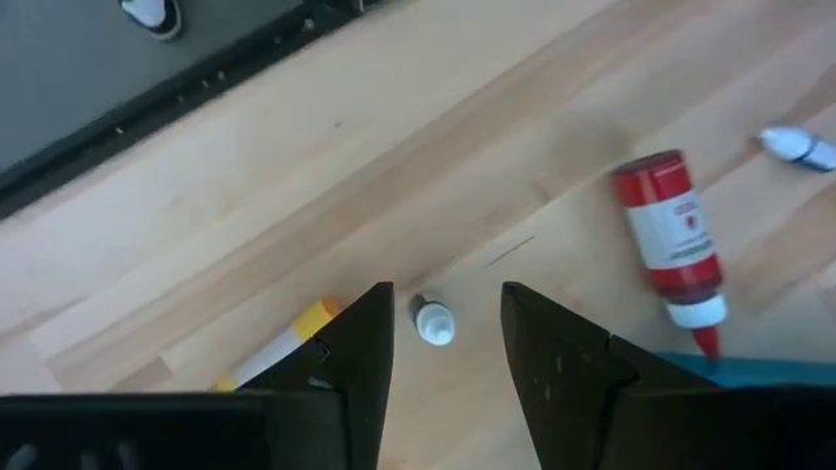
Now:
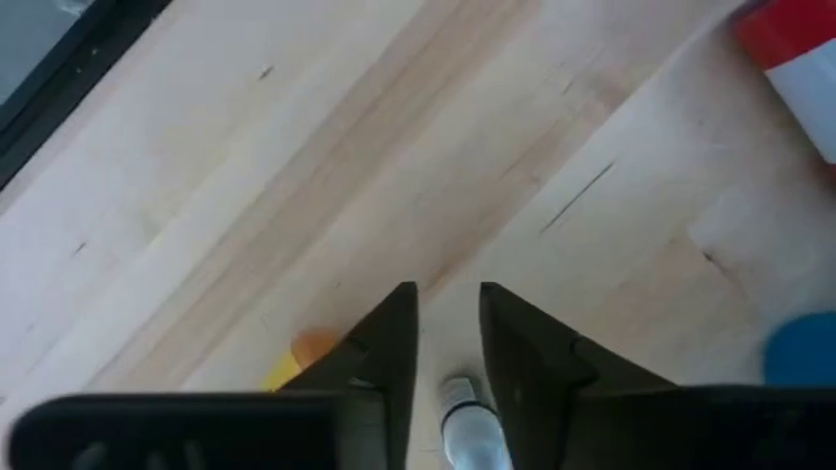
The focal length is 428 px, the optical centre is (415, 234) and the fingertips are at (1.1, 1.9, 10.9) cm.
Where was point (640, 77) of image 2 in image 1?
[562, 190]
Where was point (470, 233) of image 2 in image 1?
[442, 257]
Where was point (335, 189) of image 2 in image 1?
[362, 210]
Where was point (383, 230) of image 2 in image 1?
[388, 243]
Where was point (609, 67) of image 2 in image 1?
[545, 179]
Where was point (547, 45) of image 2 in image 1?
[514, 155]
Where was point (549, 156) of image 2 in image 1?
[502, 221]
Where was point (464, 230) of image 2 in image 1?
[438, 255]
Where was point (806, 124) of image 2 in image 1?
[641, 245]
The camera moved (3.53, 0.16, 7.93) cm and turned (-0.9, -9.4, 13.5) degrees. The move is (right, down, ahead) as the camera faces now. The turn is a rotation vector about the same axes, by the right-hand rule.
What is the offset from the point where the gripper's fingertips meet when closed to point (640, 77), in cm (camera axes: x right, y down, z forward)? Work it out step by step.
Same point in image 1: (562, 190)
Lens distortion: small
Corrected for the turn = (562, 190) rotated by (0.9, 9.4, -13.5) degrees = (629, 136)
Disparity in y = 136 - 77 = 59 px
Pixels from centre = 136 - 234 = -98 px
Depth = (focal length * move down - pixels from centre * move ahead) / disparity = (428 * 0.16 - (-98) * 7.93) / 59 = (68.48 - (-777.14)) / 59 = 845.62 / 59 = 14.3 cm
Right of the camera = (x - centre x) * depth / focal length = (640 - 415) * 14.3 / 428 = 7.5 cm
Down from the camera = (y - centre y) * depth / focal length = (77 - 234) * 14.3 / 428 = -5.2 cm
Offset = (right, down, depth) - fingertips = (7.5, -5.2, 14.3) - (1.1, 1.9, 10.9) = (6.4, -7.1, 3.4) cm
Would closing now pinch that exact spot? no
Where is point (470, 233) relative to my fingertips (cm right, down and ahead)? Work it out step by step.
Same point in image 1: (442, 257)
Lens distortion: small
Corrected for the turn = (442, 257) rotated by (0.9, 9.4, -13.5) degrees = (517, 235)
Disparity in x = 517 - 470 = 47 px
Pixels from centre = 517 - 415 = 102 px
Depth = (focal length * move right - pixels from centre * move ahead) / disparity = (428 * 3.53 - 102 * 7.93) / 47 = (1510.84 - 808.86) / 47 = 701.98 / 47 = 14.9 cm
Right of the camera = (x - centre x) * depth / focal length = (470 - 415) * 14.9 / 428 = 1.9 cm
Down from the camera = (y - centre y) * depth / focal length = (233 - 234) * 14.9 / 428 = 0.0 cm
Offset = (right, down, depth) - fingertips = (1.9, 0.0, 14.9) - (1.1, 1.9, 10.9) = (0.8, -1.9, 4.0) cm
Would closing now pinch that exact spot? no
